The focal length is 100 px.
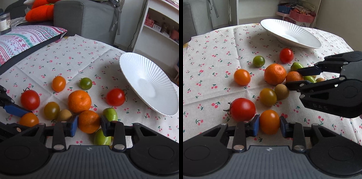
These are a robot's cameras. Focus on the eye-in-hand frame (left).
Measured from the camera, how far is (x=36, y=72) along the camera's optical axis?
0.244 metres

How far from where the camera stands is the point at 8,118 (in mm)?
149

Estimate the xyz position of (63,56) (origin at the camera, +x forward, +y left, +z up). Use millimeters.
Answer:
(312, 84, 108)

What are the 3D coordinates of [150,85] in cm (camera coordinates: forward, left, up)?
(25.9, -17.7, 1.3)

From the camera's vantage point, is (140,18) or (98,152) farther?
(140,18)

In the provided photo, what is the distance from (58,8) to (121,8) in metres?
0.781

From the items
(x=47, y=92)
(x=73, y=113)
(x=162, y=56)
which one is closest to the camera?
(x=73, y=113)

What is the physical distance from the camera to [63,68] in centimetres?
26.6

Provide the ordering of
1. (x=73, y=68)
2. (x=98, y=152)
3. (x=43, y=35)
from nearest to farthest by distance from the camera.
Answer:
(x=98, y=152)
(x=73, y=68)
(x=43, y=35)

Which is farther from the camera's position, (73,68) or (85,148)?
(73,68)

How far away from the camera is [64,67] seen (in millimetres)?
269

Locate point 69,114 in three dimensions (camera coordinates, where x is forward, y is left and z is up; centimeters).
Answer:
(15.5, 3.1, -3.9)

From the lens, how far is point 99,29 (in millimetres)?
550

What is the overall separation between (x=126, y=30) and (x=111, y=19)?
0.465 m

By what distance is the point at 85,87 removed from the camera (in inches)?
8.44

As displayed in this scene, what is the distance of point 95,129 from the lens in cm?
14.5

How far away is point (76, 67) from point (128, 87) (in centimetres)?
14.7

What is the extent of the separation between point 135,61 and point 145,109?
0.144m

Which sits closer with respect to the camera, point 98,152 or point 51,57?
point 98,152

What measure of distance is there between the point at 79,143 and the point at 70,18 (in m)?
0.482

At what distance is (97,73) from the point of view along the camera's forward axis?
26.7cm

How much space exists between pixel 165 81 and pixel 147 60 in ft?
0.295

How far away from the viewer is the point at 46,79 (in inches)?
9.16
